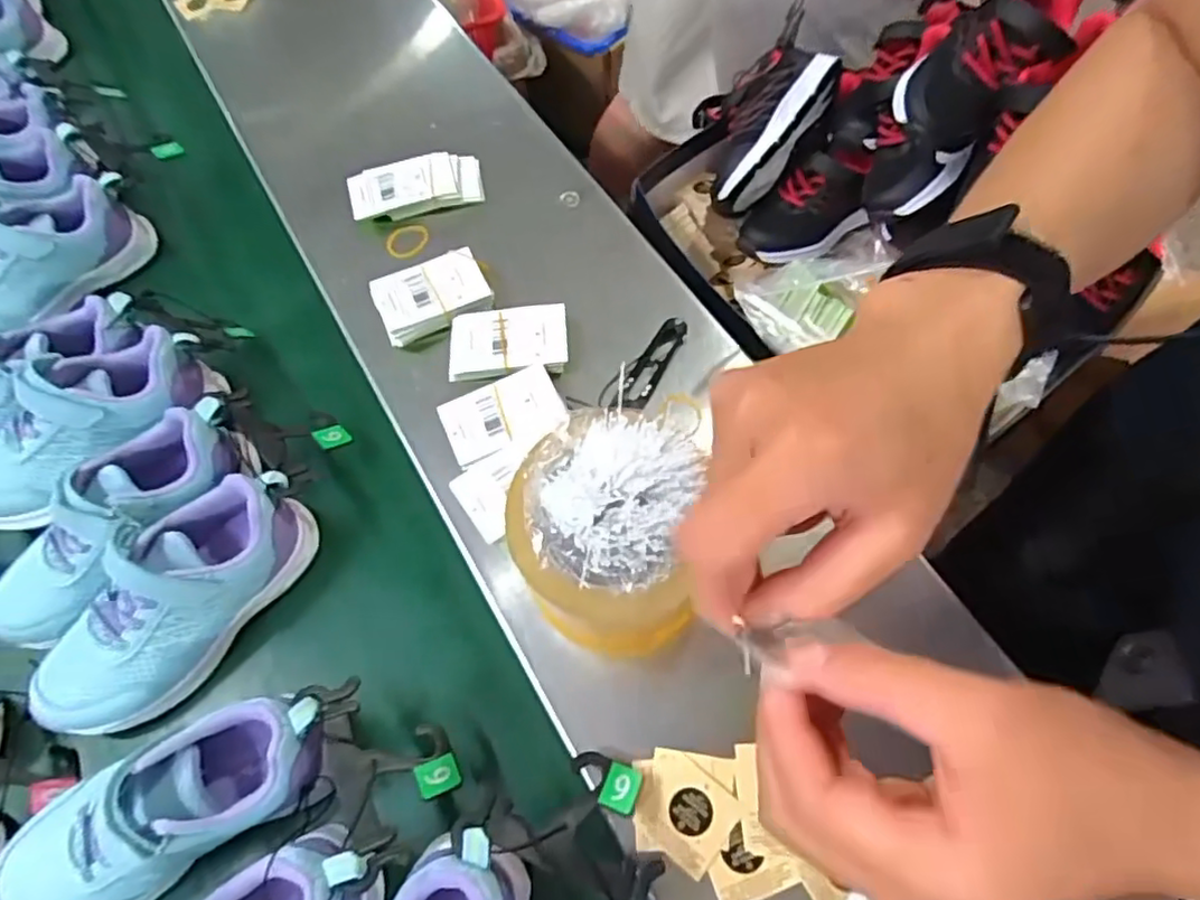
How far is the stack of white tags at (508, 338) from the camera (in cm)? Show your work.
Edge pixels: (449, 347), (567, 336)
Actual span across the line of sight ≈ 8.7 cm
Span in pixels = √((567 − 449)² + (347 − 336)²) = 119 px
Focal length ≈ 710 px
Distance = focal length × actual span ÷ span in pixels = 710 × 8.7 ÷ 119 = 51.9 cm
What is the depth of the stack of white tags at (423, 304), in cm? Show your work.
Edge pixels: (381, 320), (484, 275)
Actual span across the line of sight ≈ 8.5 cm
Span in pixels = √((484 − 381)² + (320 − 275)²) = 112 px
Distance = focal length × actual span ÷ span in pixels = 710 × 8.5 ÷ 112 = 53.9 cm
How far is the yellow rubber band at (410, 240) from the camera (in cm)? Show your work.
Edge pixels: (385, 241), (429, 241)
Actual span across the line of sight ≈ 3.7 cm
Span in pixels = 429 − 385 = 44 px
Distance = focal length × actual span ÷ span in pixels = 710 × 3.7 ÷ 44 = 59.7 cm
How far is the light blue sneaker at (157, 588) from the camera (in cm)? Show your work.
Edge pixels: (266, 479), (42, 727)
Actual span across the line of sight ≈ 20.3 cm
Span in pixels = √((266 − 42)² + (727 − 479)²) = 334 px
Distance = focal length × actual span ÷ span in pixels = 710 × 20.3 ÷ 334 = 43.2 cm
